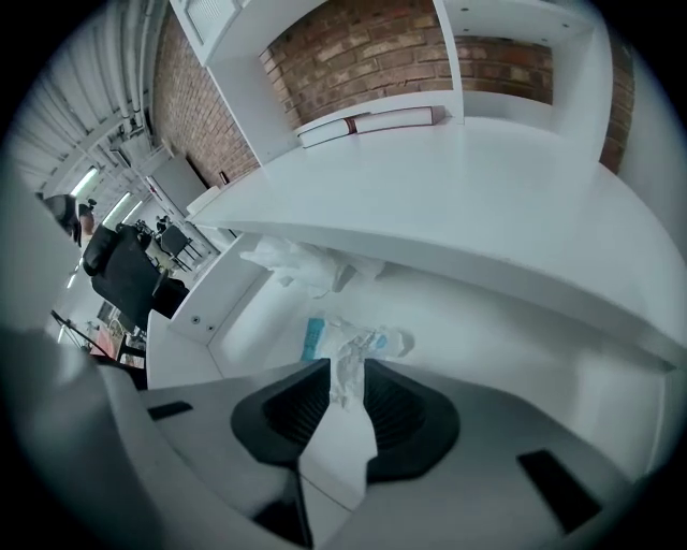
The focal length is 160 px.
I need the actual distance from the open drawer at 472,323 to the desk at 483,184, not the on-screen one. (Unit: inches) ~5.2 in
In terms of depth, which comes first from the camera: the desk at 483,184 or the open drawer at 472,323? It looks like the desk is nearer.
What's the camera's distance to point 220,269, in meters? Its depth is about 0.233 m.
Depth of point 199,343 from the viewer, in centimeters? About 21.8 cm.
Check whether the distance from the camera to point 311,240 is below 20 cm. yes
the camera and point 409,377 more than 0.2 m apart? no
